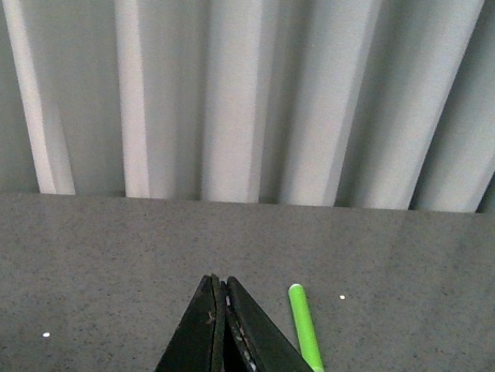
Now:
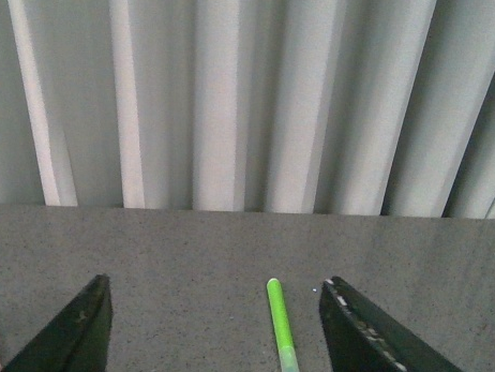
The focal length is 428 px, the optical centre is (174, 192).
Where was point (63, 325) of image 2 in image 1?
on the gripper
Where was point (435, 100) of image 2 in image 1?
[480, 83]
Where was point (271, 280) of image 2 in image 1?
[294, 285]
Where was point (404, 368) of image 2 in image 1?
on the gripper
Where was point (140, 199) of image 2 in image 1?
[145, 188]
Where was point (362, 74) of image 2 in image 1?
[398, 52]
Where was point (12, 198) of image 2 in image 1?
[3, 185]
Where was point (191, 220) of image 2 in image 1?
[201, 212]
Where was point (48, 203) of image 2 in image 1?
[43, 190]
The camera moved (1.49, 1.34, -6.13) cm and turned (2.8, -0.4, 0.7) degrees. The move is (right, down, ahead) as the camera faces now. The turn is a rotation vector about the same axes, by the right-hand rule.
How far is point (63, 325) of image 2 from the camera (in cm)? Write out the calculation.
Same point in image 1: it moves with the camera, so can't triangulate
Depth by eye ~ 8.0 cm
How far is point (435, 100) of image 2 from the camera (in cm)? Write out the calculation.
Same point in image 1: (480, 83)
Lens distortion: small
Corrected for the turn = (480, 83) rotated by (-2.8, 0.4, -0.7) degrees = (480, 101)
Parallax in x = 480 - 435 = 45 px
Pixels from centre = 480 - 174 = 306 px
Depth = (focal length * move right - pixels from centre * move ahead) / parallax = (428 * 1.49 - 306 * (-6.13)) / 45 = (637.72 - (-1875.78)) / 45 = 2513.5 / 45 = 55.9 cm
